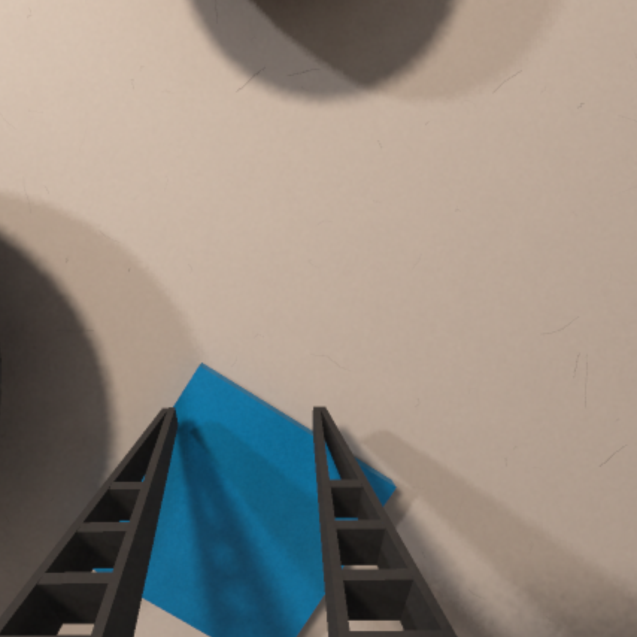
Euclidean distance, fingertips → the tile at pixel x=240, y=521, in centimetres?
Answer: 3.6
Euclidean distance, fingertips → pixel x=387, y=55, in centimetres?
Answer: 11.7
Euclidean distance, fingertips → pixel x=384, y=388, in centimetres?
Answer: 4.6
